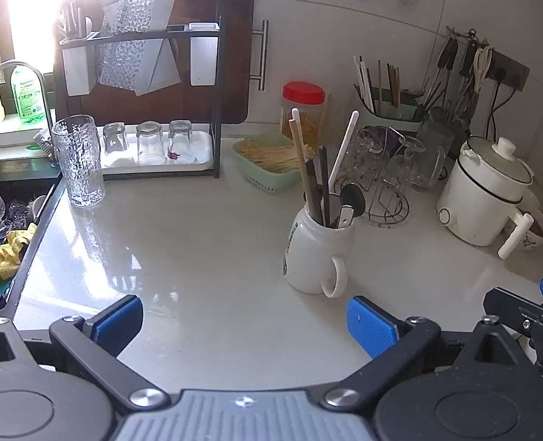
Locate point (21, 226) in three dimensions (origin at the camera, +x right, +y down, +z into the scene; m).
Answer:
(-0.518, 0.011, 0.551)

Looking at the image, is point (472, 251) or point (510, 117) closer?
point (472, 251)

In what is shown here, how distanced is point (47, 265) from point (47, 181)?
27.1 cm

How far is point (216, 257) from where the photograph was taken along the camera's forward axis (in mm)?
513

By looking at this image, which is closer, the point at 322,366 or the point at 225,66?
the point at 322,366

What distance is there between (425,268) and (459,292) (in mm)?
81

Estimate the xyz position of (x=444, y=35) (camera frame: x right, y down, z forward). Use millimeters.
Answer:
(450, -469, 669)

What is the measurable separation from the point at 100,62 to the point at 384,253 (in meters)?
0.604

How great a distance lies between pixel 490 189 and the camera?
0.535 meters

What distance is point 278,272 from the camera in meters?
0.509

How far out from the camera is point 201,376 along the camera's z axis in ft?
1.200

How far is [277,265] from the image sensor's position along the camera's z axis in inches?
20.45

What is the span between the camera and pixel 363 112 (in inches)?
27.30

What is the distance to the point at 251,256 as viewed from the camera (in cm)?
52.5

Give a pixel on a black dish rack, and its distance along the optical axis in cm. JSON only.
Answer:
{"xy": [217, 110], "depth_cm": 56.4}

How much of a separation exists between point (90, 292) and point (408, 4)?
0.870 meters

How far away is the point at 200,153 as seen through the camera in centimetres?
70.8

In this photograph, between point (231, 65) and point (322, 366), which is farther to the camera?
point (231, 65)
